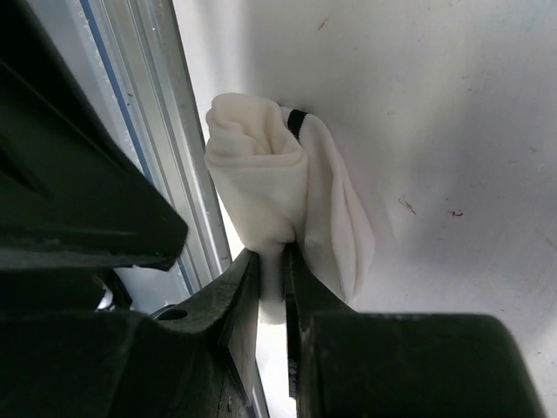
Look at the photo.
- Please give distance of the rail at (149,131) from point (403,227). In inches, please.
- 7 in
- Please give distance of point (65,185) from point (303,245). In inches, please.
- 4 in
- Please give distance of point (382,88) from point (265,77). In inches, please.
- 2 in
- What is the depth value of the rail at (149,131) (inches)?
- 8 in
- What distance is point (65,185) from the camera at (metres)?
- 0.06 m
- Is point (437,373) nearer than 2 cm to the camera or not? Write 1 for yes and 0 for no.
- 0
